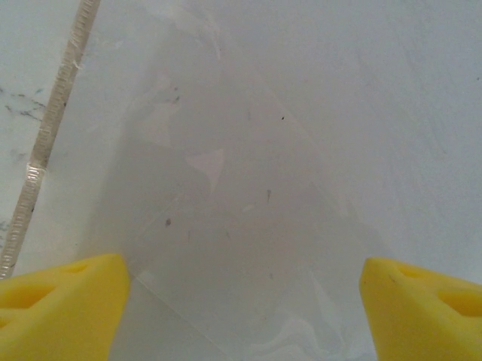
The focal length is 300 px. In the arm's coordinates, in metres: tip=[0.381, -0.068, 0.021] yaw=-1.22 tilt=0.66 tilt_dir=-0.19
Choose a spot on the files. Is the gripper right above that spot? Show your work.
Files: at (248, 226)
Going straight down, the gripper lands at: (225, 258)
Error right in the picture ≈ 0.009 m
Error up in the picture ≈ 0.013 m
Picture right, in the arm's axes = (cos(yaw), sin(yaw)) = (cos(-1.22), sin(-1.22)) = (0.344, -0.939)
Picture up, in the arm's axes = (-sin(yaw), cos(yaw)) = (0.939, 0.344)
Move = error right × picture right + error up × picture up = 0.009 × (0.344, -0.939) + 0.013 × (0.939, 0.344) = (0.015, -0.004) m
Target = tip + move = (0.381, -0.068) + (0.015, -0.004) = (0.396, -0.072) m
Length of the move = √(0.015² + (-0.004)²) = 0.016 m
Lined up (within 0.02 m)? 0.016 < 0.02, so yes
